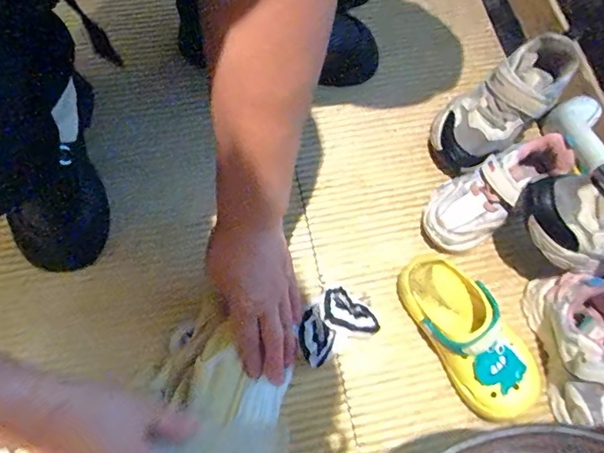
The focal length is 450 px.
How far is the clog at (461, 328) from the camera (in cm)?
45.1
